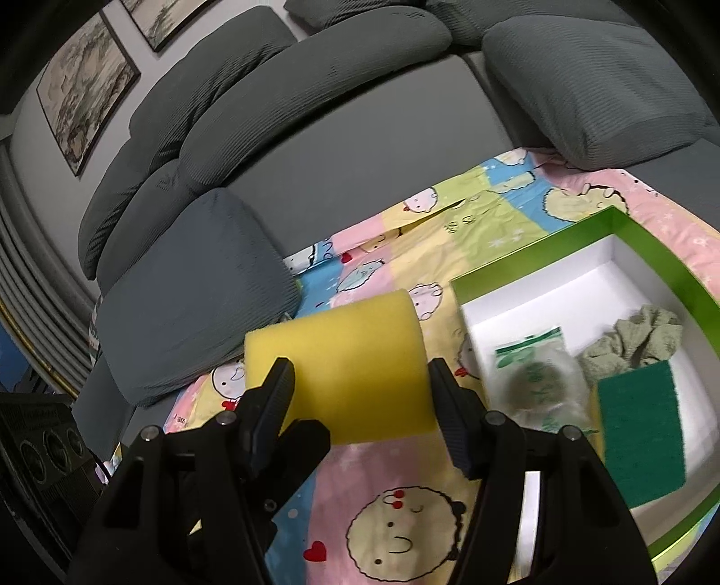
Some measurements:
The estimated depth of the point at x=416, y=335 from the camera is one hundred nine millimetres.
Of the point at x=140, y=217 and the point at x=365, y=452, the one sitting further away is the point at x=140, y=217.
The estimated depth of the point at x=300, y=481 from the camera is seventy-eight millimetres.
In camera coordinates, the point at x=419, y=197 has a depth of five hundred thirty millimetres.
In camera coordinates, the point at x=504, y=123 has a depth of four hundred sixty-one millimetres.
